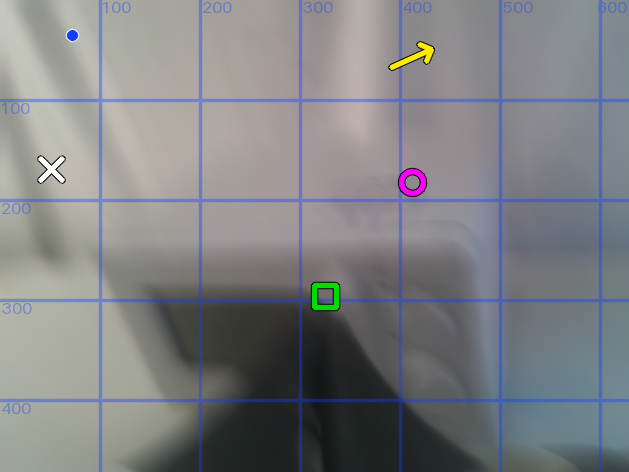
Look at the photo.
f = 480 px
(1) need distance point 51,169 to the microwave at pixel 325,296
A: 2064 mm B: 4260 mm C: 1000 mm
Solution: C
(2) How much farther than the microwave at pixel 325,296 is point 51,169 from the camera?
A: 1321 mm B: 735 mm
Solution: B
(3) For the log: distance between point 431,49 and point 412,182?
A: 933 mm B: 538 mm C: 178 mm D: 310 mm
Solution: D
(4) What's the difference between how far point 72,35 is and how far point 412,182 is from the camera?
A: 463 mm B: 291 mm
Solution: A
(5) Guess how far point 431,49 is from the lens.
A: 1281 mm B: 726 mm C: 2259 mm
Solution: B
